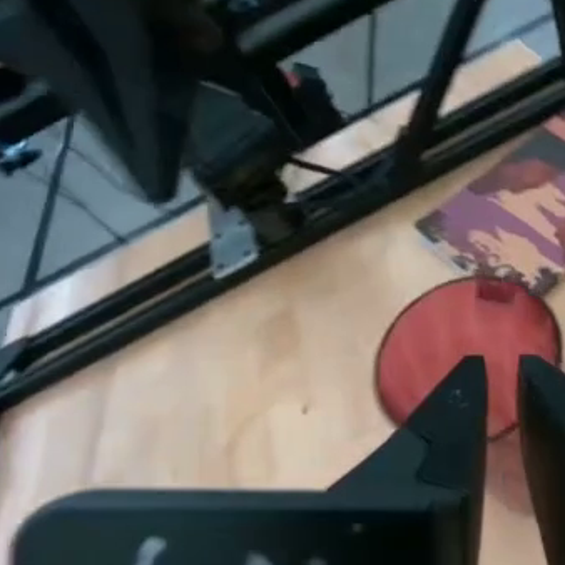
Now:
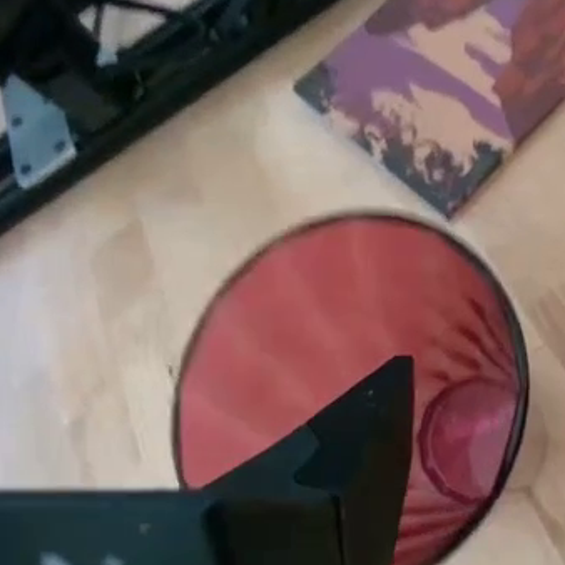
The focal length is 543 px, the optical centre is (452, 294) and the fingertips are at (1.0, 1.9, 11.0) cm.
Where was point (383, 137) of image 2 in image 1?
[475, 261]
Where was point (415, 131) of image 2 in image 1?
[498, 258]
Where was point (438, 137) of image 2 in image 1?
[514, 263]
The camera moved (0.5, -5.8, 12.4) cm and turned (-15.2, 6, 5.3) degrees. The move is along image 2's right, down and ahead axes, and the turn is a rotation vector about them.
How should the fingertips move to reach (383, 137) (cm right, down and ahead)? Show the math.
Match in image 1: (475, 261)
Lens distortion: small
Without the rotation = (475, 261) rotated by (15.2, -6, -5.3) degrees = (407, 111)
Shift in y = 111 − 137 = -26 px
Pixels from centre = 111 − 294 = -183 px
Depth = (focal length × move down − pixels from centre × move ahead) ÷ shift = (543 × (-5.8) − (-183) × 12.4) ÷ (-26) = (-3149.4 − (-2269.2)) ÷ (-26) = -880.2 ÷ (-26) = 33.9 cm
Right of the camera = (x − centre x) × depth ÷ focal length = (383 − 452) × 33.9 ÷ 543 = -4.3 cm
Down from the camera = (y − centre y) × depth ÷ focal length = (137 − 294) × 33.9 ÷ 543 = -9.8 cm
From the fingertips = (right, down, depth) − fingertips = (-4.3, -9.8, 33.9) − (1.0, 1.9, 11.0) = (-5.3, -11.7, 22.9) cm
Is that point where the fingertips would close? no
